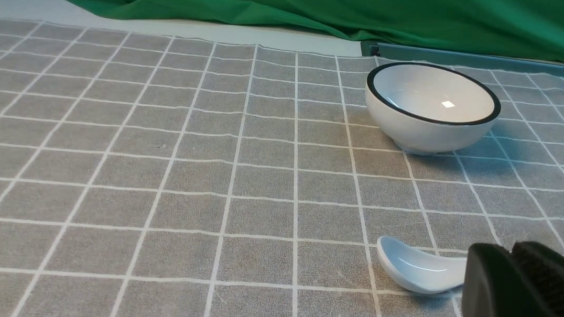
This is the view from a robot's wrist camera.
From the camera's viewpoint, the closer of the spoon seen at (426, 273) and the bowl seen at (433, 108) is the spoon.
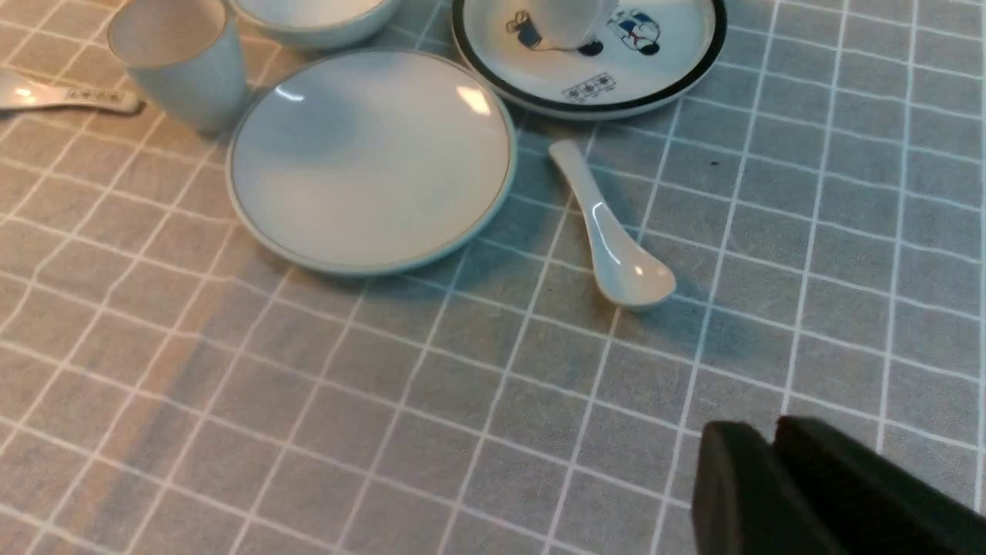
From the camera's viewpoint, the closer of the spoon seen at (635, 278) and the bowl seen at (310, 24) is the spoon.
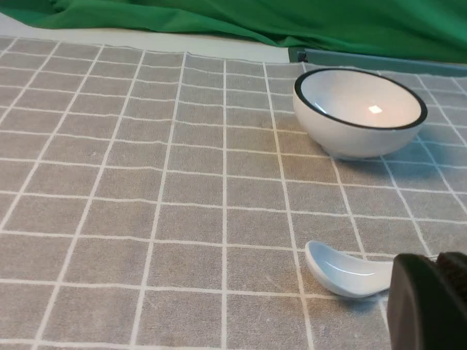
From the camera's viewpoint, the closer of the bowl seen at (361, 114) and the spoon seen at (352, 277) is the spoon.
